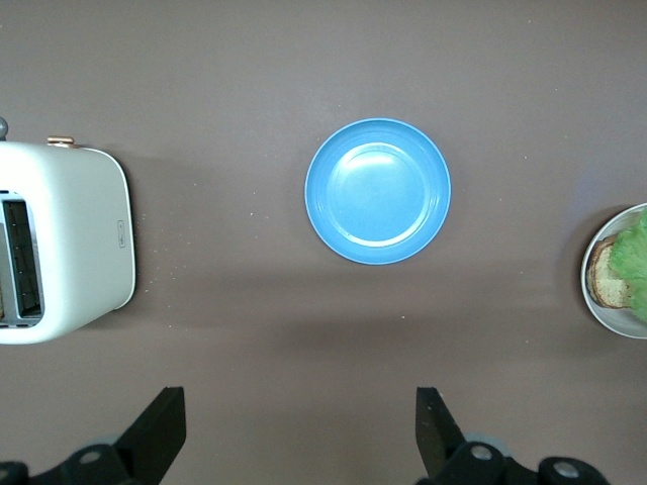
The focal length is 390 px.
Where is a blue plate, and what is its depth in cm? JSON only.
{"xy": [378, 186], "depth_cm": 54.5}
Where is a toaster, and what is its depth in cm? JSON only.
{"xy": [66, 222], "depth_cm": 42.4}
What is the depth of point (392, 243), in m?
0.557
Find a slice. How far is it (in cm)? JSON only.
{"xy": [610, 290], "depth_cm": 54.9}
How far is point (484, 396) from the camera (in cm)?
60.2
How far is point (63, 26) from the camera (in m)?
0.526
